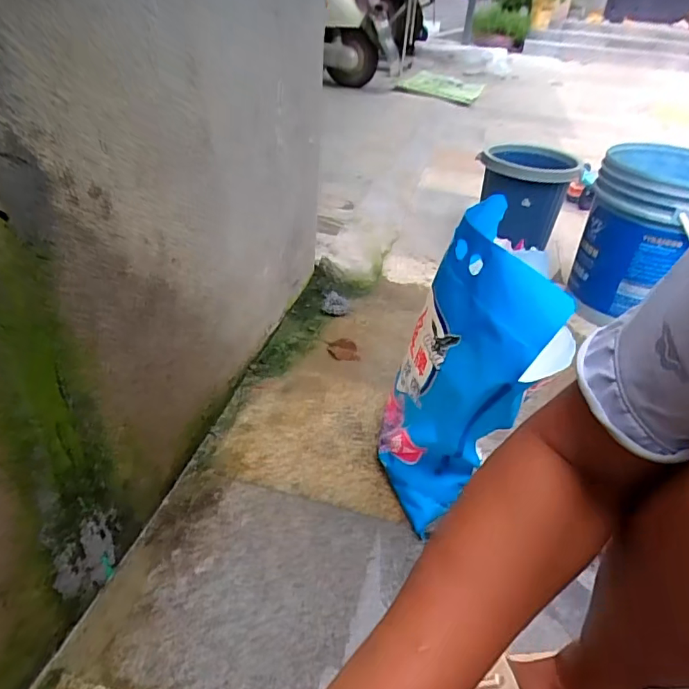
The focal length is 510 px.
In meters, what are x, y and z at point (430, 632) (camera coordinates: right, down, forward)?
(0.046, 0.152, 0.273)

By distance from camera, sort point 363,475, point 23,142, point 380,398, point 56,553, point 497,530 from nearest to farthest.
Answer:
point 497,530 < point 23,142 < point 56,553 < point 363,475 < point 380,398

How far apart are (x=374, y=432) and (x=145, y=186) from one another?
53.8cm

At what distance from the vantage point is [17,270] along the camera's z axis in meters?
0.42

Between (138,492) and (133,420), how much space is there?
112 millimetres

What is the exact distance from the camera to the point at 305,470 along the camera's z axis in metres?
0.81

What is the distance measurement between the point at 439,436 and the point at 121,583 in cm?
44.7

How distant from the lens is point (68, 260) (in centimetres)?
47.1

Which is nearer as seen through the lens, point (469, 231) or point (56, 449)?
point (56, 449)

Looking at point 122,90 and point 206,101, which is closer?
point 122,90

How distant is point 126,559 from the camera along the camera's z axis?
0.67 m

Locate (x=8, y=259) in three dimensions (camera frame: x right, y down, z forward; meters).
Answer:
(-0.266, -0.067, 0.408)

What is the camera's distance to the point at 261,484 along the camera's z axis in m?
0.78

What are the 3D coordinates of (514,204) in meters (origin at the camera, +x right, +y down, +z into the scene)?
(0.420, -0.346, 1.269)

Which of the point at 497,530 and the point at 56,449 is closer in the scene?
the point at 497,530

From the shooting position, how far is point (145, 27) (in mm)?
491

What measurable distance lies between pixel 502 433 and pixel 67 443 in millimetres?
531

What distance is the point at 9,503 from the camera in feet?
1.51

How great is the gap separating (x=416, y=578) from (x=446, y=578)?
0.065 feet

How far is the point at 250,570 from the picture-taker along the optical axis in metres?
0.67

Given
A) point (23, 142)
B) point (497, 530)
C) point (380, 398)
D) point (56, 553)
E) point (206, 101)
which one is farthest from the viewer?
point (380, 398)

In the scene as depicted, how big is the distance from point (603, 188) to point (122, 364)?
0.99 m

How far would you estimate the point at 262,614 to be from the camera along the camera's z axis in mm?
623
